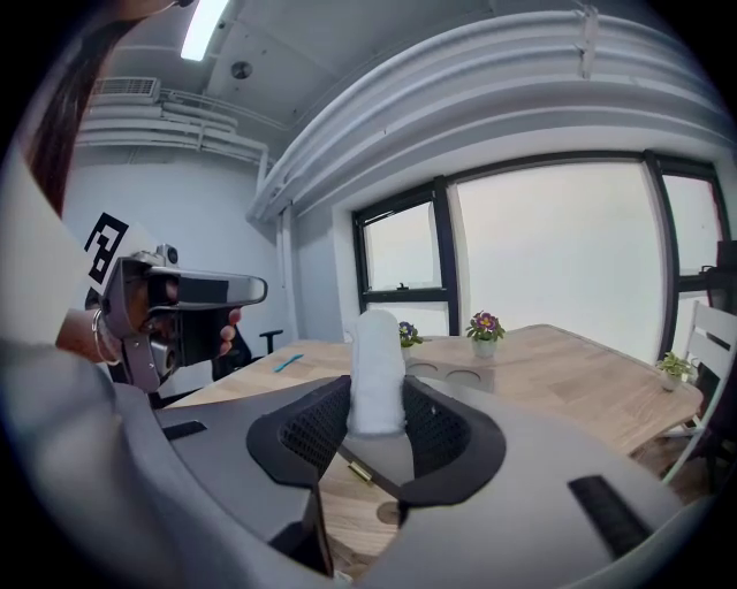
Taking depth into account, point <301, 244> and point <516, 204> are 2.04 meters apart.
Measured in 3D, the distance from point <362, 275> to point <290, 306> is 0.87 meters.
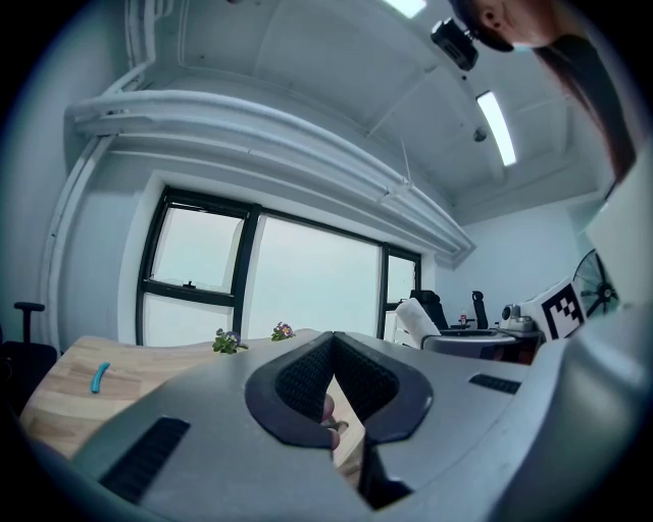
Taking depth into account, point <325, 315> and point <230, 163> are 1.67 meters apart.
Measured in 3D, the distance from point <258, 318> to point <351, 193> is 1.48 meters.
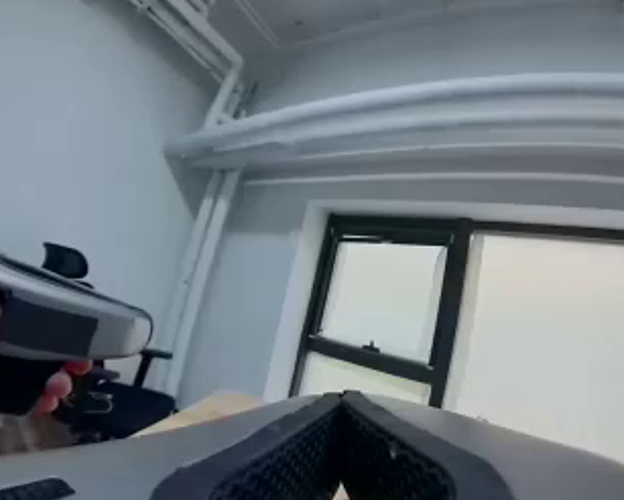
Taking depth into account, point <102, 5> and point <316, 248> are 2.26 meters apart.
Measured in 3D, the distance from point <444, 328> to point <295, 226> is 1.06 meters.
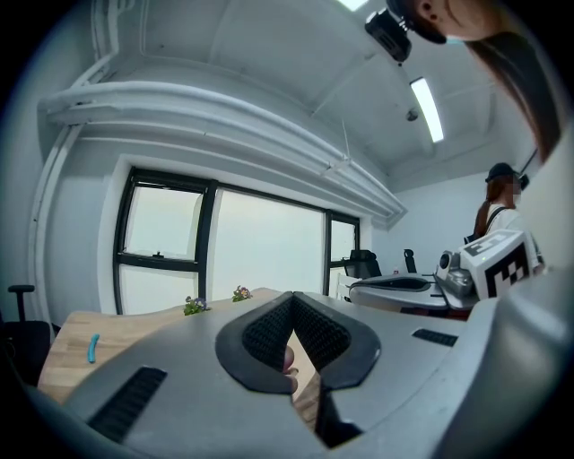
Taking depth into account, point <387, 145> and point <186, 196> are 3.56 meters apart.
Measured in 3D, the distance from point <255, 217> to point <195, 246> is 0.70 meters.
